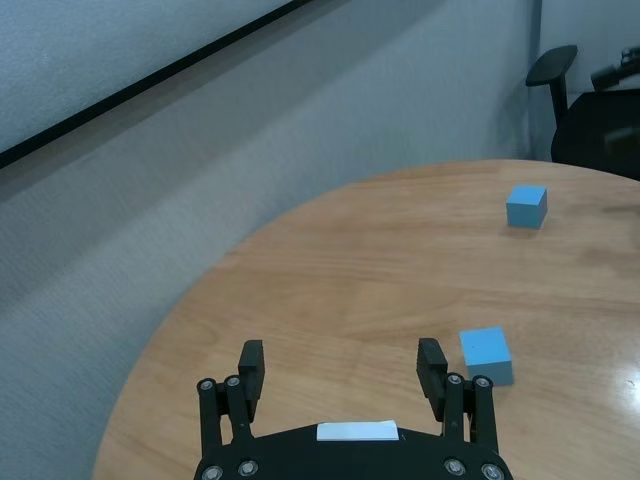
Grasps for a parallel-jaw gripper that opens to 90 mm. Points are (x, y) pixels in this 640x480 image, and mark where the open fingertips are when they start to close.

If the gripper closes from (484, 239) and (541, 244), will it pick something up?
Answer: No

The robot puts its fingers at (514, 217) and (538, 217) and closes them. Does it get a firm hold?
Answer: No

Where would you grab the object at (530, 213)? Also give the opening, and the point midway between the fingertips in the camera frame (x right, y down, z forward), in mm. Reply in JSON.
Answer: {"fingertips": [[501, 211], [556, 216]], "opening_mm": 51, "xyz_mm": [218, -31, 400]}

